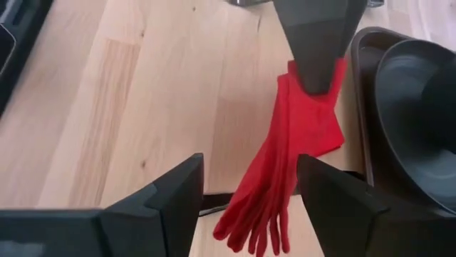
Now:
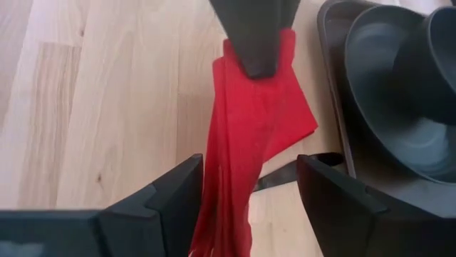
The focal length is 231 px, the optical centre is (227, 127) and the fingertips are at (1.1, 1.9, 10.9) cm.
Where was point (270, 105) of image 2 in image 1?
[322, 118]
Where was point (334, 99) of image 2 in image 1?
[360, 120]
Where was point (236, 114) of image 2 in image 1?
[296, 122]
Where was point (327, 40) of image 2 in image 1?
[359, 65]
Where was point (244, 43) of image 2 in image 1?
[308, 65]
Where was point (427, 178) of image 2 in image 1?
[443, 208]
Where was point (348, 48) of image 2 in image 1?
[379, 74]
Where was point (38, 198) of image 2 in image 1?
[92, 175]
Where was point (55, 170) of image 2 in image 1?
[108, 152]
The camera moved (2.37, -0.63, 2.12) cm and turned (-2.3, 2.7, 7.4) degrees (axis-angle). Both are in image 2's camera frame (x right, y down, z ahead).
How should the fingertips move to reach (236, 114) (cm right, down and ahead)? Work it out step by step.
Match in image 1: (296, 122)
Lens distortion: small
Corrected for the turn = (296, 122) rotated by (2.3, -2.7, -7.4) degrees = (283, 105)
Disparity in x = 283 - 236 = 47 px
Pixels from centre = 283 - 227 = 56 px
Depth = (focal length * move right - pixels from centre * move ahead) / disparity = (231 * 2.37 - 56 * 2.12) / 47 = (547.47 - 118.72) / 47 = 428.75 / 47 = 9.1 cm
Right of the camera = (x - centre x) * depth / focal length = (236 - 227) * 9.1 / 231 = 0.4 cm
Down from the camera = (y - centre y) * depth / focal length = (114 - 127) * 9.1 / 231 = -0.5 cm
Offset = (right, down, depth) - fingertips = (0.4, -0.5, 9.1) - (1.1, 1.9, 10.9) = (-0.7, -2.4, -1.8) cm
Between the fingers? no
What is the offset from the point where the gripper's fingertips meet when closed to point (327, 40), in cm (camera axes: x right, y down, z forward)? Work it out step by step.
Match in image 1: (359, 65)
Lens distortion: small
Corrected for the turn = (359, 65) rotated by (2.3, -2.7, -7.4) degrees = (337, 41)
Disparity in x = 337 - 327 = 10 px
Pixels from centre = 337 - 227 = 110 px
Depth = (focal length * move right - pixels from centre * move ahead) / disparity = (231 * 2.37 - 110 * 2.12) / 10 = (547.47 - 233.2) / 10 = 314.27 / 10 = 31.4 cm
Right of the camera = (x - centre x) * depth / focal length = (327 - 227) * 31.4 / 231 = 13.6 cm
Down from the camera = (y - centre y) * depth / focal length = (40 - 127) * 31.4 / 231 = -11.8 cm
Offset = (right, down, depth) - fingertips = (13.6, -11.8, 31.4) - (1.1, 1.9, 10.9) = (12.5, -13.7, 20.5) cm
Between the fingers? no
